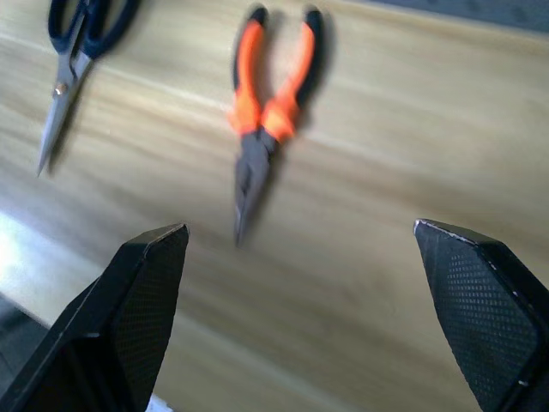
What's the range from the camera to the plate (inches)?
Not in view
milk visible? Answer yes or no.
No
